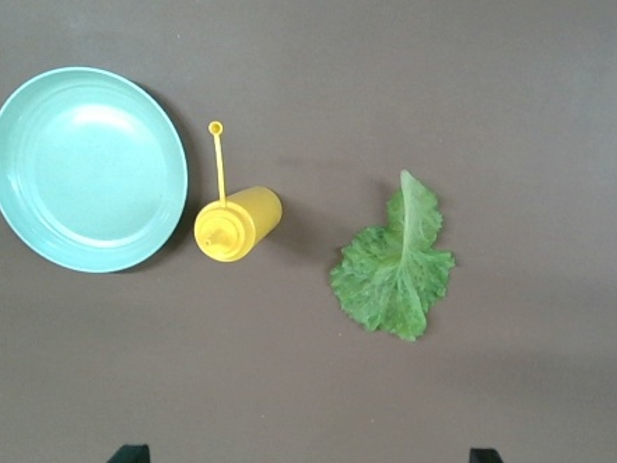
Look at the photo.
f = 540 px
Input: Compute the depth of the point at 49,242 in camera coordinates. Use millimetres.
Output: Roughly 573 millimetres.
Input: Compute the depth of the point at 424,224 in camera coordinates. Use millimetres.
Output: Roughly 520 millimetres.
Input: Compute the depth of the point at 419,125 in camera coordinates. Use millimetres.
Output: Roughly 529 millimetres.
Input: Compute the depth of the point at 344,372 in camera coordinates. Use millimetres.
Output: Roughly 579 millimetres.
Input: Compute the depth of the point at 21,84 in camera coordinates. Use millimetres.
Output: Roughly 570 millimetres.
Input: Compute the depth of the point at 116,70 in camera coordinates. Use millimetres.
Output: Roughly 556 millimetres.
